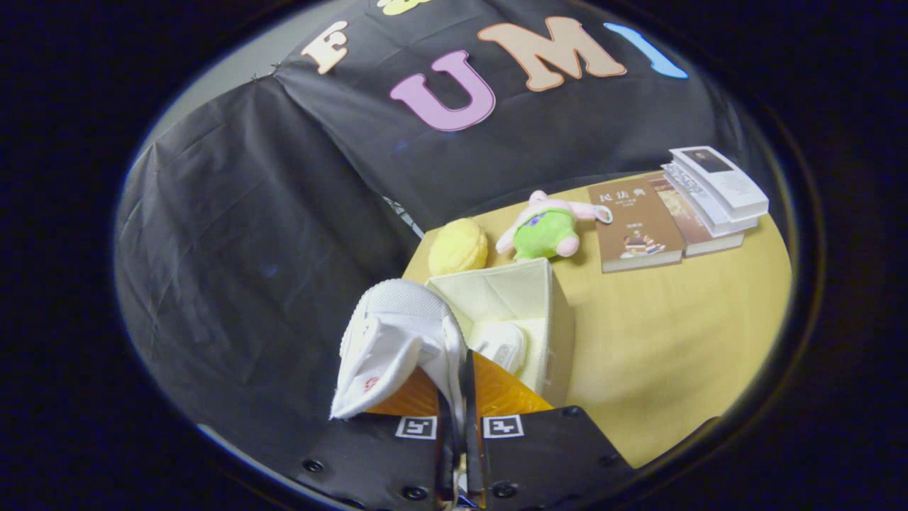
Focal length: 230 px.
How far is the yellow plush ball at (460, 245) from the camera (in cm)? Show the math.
Real span ≈ 16.1 cm
Edges: (428, 251), (488, 240)
Apparent span = √((488 − 428)² + (251 − 240)²) = 61 px
Depth = focal length × real span / apparent span = 230 × 16.1 / 61 = 60.7 cm
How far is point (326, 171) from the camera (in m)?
0.746
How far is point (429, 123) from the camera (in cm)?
67.7
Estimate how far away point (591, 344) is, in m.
0.303
